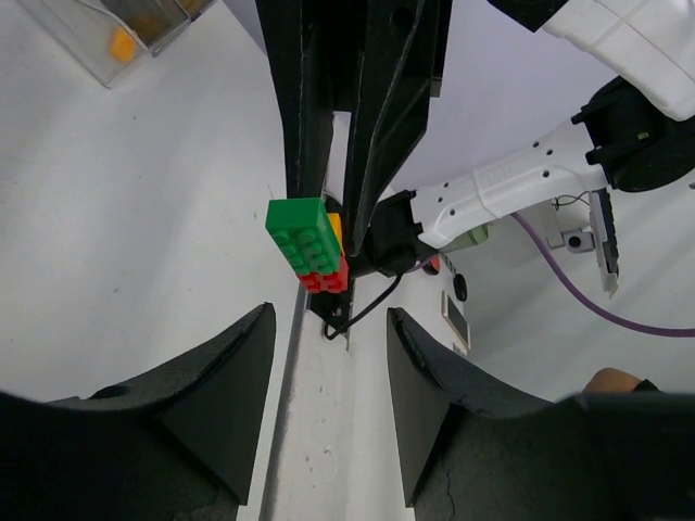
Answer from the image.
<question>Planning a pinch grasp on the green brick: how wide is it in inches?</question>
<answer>0.7 in</answer>
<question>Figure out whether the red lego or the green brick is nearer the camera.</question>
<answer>the green brick</answer>
